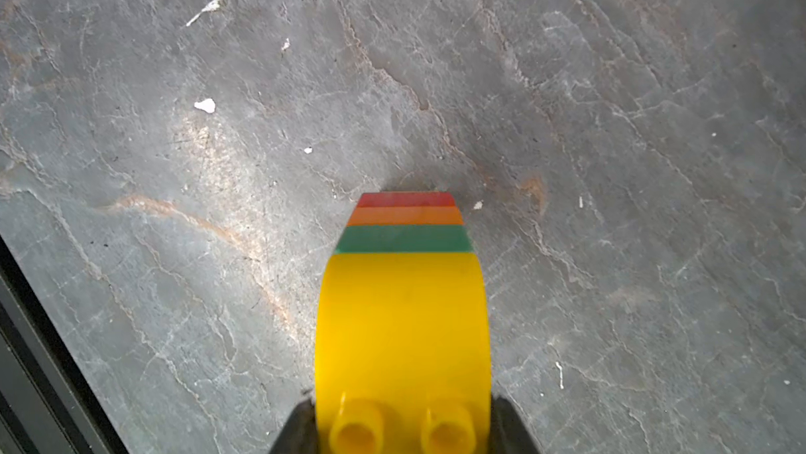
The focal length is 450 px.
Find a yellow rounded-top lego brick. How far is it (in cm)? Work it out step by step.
Pixel: (404, 335)
Edge pixels: (317, 409), (489, 409)
Span in pixels = 489 - 317 = 172 px
Real span: about 3.1 cm
Depth = focal length * real span / span in pixels = 450 * 3.1 / 172 = 8.1 cm
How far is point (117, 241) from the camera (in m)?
0.24
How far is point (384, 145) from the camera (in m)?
0.23
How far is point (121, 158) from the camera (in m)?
0.23
